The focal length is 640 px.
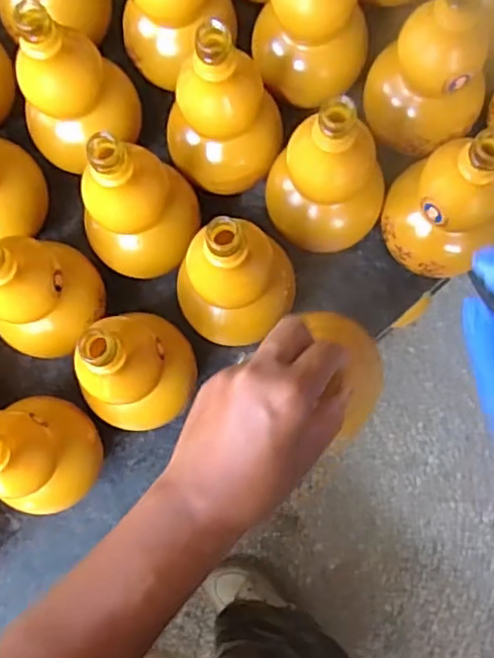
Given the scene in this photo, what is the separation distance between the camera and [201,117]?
547mm

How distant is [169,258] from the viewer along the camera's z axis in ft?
1.964

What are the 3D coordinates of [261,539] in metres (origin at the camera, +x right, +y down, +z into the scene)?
(0.029, 0.418, 1.227)

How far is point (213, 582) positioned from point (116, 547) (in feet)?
3.108

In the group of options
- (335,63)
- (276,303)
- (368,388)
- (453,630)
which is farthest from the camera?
(453,630)

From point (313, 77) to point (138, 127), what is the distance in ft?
0.545

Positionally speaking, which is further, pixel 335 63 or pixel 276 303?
pixel 335 63

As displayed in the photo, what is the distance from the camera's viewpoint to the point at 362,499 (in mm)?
1238

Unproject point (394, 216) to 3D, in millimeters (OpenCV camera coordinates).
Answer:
(129, -96, 579)

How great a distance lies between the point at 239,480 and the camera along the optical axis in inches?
12.67

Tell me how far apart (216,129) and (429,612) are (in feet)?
3.357

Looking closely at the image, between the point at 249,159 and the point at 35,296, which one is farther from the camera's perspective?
the point at 249,159

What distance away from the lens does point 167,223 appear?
0.581 meters

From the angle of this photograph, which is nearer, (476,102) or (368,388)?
(368,388)

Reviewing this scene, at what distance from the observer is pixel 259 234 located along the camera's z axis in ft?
1.650

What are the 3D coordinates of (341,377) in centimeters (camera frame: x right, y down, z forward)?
(5.8, 3.1, 39.2)

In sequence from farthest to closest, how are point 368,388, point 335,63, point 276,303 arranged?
point 335,63, point 276,303, point 368,388

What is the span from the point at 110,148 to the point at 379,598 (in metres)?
1.031

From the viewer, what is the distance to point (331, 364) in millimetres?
352

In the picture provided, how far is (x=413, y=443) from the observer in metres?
1.255

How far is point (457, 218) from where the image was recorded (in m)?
0.514

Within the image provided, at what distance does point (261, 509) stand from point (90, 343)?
19.0 cm

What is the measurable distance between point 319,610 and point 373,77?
0.965m
